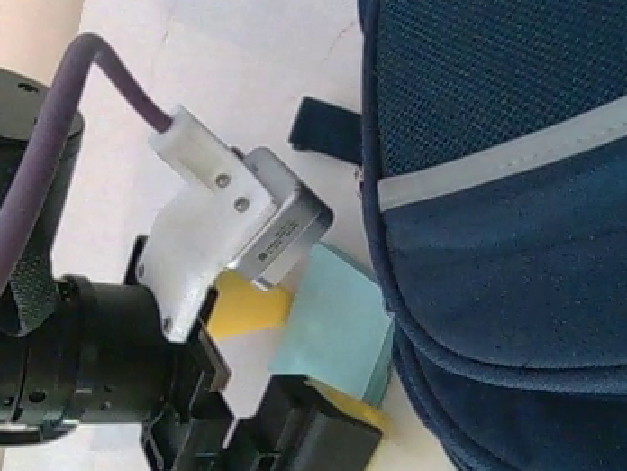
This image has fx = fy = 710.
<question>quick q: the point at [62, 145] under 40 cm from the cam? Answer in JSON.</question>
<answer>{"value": true}</answer>
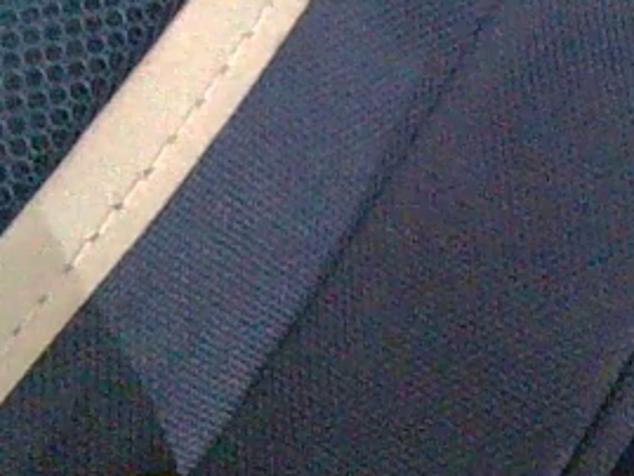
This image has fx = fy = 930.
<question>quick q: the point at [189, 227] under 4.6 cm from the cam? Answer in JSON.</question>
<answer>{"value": false}</answer>
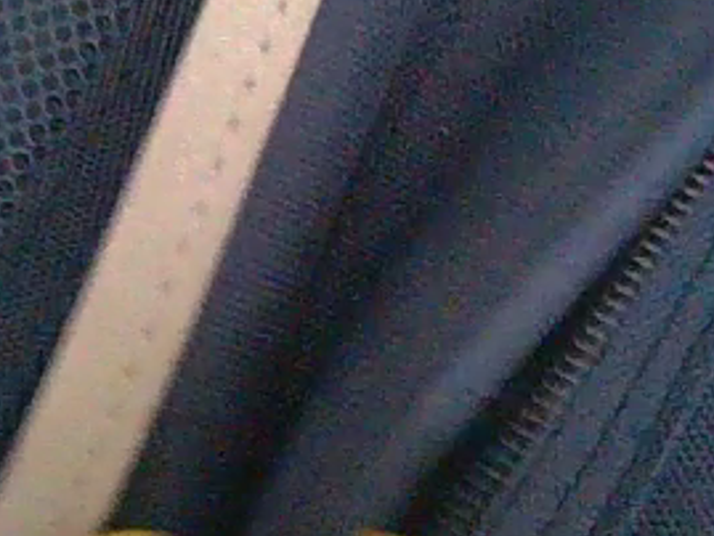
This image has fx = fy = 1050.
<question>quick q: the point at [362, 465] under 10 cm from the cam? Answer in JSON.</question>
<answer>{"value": true}</answer>
